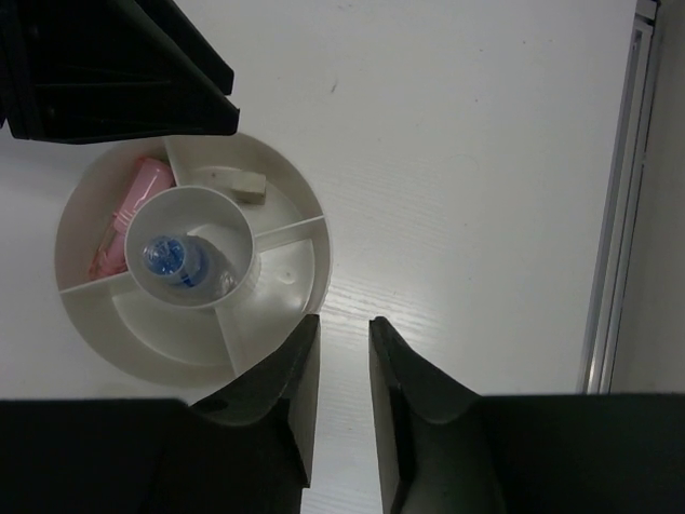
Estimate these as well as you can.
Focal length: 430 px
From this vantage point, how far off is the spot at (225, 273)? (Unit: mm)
222
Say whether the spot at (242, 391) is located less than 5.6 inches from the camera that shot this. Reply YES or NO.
YES
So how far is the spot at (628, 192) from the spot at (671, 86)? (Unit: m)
0.128
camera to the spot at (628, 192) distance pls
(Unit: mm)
413
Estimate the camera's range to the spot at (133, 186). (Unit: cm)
25.4
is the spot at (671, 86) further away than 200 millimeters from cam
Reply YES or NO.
YES
